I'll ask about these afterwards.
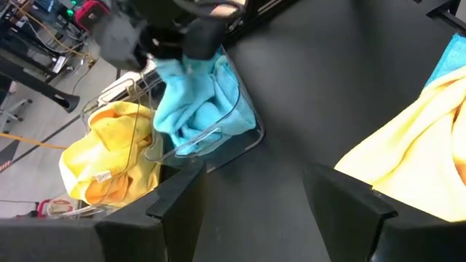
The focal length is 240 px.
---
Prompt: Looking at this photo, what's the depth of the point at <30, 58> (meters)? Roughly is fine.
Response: around 3.5m

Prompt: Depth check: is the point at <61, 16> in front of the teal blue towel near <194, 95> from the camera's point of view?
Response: no

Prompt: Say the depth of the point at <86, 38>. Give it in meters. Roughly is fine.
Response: around 4.1m

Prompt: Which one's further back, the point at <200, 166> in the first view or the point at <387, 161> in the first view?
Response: the point at <387, 161> in the first view

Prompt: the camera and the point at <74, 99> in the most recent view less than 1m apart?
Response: no

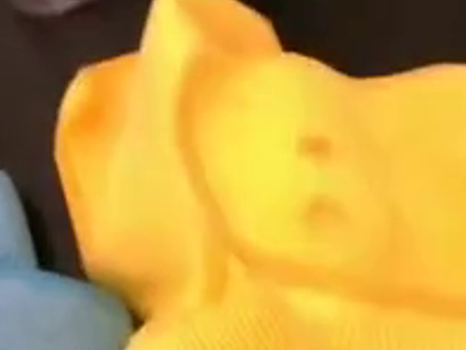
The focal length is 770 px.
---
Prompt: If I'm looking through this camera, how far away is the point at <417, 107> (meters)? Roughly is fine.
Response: around 0.2m

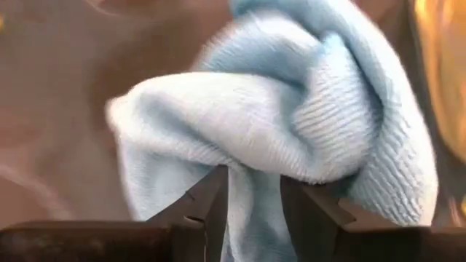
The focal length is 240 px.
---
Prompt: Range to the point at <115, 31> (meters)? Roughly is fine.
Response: around 0.2m

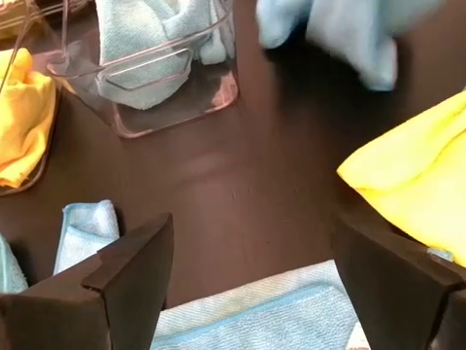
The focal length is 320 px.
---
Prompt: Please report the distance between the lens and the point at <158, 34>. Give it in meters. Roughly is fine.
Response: around 0.3m

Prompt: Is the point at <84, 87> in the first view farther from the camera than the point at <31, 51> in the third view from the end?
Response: yes

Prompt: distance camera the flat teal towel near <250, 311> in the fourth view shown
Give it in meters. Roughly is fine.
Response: around 0.2m

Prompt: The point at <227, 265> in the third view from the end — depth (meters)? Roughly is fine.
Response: around 0.2m

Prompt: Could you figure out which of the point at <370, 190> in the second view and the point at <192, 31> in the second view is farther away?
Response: the point at <192, 31> in the second view

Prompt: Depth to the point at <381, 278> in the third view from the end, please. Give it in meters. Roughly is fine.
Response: around 0.2m

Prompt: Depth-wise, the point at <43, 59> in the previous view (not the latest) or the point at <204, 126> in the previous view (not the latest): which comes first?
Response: the point at <204, 126> in the previous view (not the latest)

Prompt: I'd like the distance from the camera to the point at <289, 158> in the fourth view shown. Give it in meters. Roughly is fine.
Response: around 0.3m

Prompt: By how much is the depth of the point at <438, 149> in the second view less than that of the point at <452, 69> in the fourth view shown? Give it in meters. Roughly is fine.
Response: 0.1m

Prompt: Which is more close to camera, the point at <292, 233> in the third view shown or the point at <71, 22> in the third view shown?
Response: the point at <292, 233> in the third view shown

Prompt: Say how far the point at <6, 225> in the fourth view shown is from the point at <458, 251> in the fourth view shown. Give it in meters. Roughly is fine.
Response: around 0.4m

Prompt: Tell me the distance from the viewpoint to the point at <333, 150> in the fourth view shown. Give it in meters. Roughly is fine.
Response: around 0.3m

